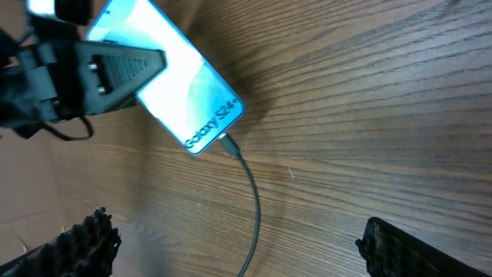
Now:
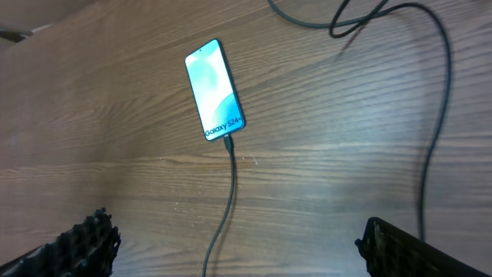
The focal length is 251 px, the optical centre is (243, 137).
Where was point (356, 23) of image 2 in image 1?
out of view
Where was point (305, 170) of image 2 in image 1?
[365, 199]
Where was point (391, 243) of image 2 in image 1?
on the gripper
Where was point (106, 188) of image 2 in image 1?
[131, 174]
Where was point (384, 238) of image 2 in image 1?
on the gripper
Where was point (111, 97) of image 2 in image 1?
hidden
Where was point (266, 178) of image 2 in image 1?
[305, 199]
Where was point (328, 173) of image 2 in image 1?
[404, 210]
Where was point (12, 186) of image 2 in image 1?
[61, 157]
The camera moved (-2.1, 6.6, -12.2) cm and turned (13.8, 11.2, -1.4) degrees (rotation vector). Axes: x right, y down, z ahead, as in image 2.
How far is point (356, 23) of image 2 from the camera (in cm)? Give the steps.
Same point in image 1: out of view, so can't triangulate
Depth by eye ≈ 32.2 cm
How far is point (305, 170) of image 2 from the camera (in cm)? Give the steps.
Same point in image 1: (365, 199)
Lens distortion: small
Without the rotation = (365, 199) rotated by (-13.8, -11.2, 1.4) degrees = (315, 264)
Shift in y = 264 - 170 = 94 px
Pixels from centre = 264 - 137 = 127 px
Depth = (focal length × move down - pixels from centre × move ahead) / shift = (251 × 6.6 - 127 × (-12.2)) / 94 = (1656.6 - (-1549.4)) / 94 = 3206 / 94 = 34.1 cm
